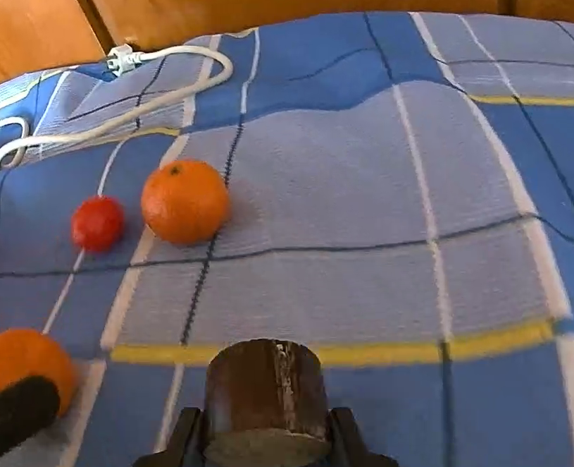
1. Depth reading at the small red tomato at pixel (97, 224)?
190 millimetres
2. At what distance from the camera does the short brown cylinder at pixel (266, 404) appear?
94 millimetres
3. How far is the small red tomato at pixel (97, 224) located from the plug at pixel (122, 59)?
255 millimetres
4. Who's closer to the camera, the plug at pixel (122, 59) or pixel (475, 437)?
pixel (475, 437)
